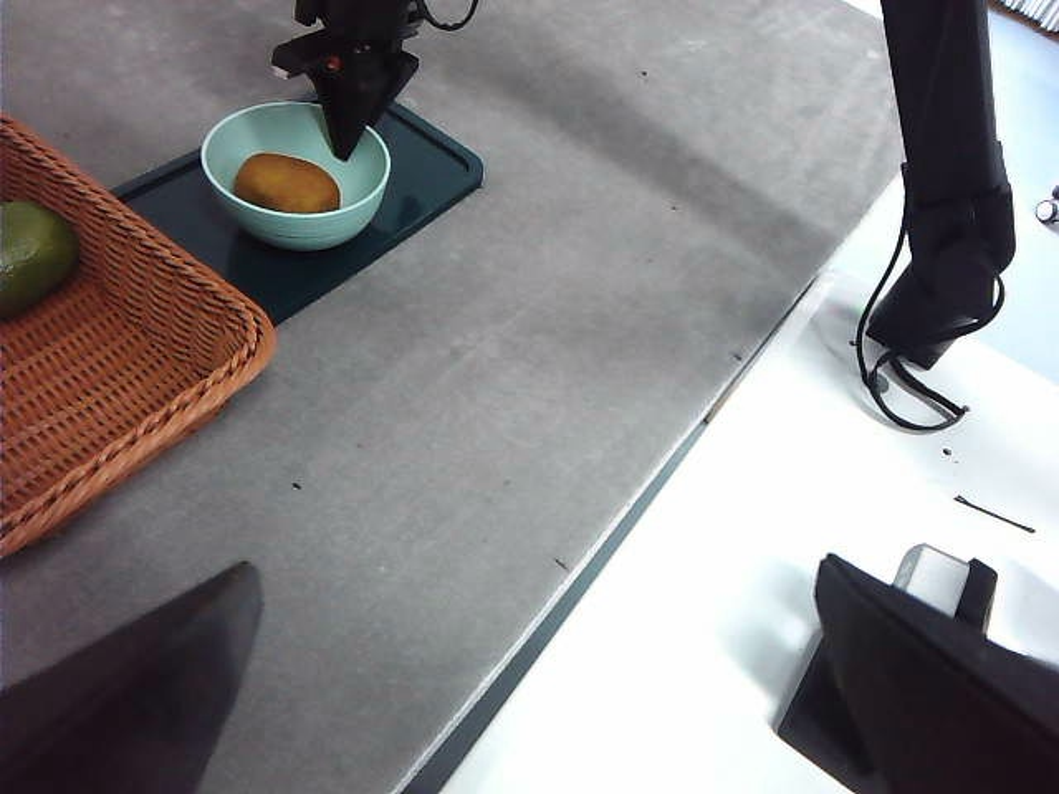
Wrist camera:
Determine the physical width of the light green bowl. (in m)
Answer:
0.119 m
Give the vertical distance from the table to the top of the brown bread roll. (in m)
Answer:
0.051 m
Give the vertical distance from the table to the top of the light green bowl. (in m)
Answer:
0.054 m
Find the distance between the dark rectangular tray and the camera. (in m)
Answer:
0.607 m
